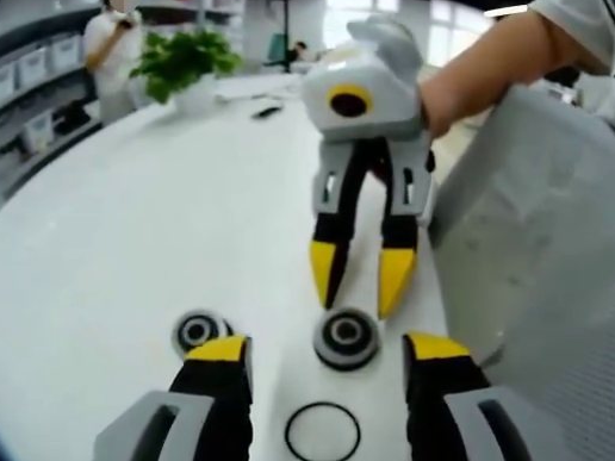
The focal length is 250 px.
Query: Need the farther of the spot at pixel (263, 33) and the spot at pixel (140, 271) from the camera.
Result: My answer is the spot at pixel (263, 33).
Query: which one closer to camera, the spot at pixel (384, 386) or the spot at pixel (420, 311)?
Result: The spot at pixel (384, 386) is closest.
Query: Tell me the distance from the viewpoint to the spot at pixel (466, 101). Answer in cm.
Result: The spot at pixel (466, 101) sits about 19.7cm away.
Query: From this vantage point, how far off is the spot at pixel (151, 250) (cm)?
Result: About 23.4cm.
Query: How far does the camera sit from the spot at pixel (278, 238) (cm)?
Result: Maybe 24.6cm.
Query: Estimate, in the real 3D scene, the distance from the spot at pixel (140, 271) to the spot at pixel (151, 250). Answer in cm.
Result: roughly 3.0cm
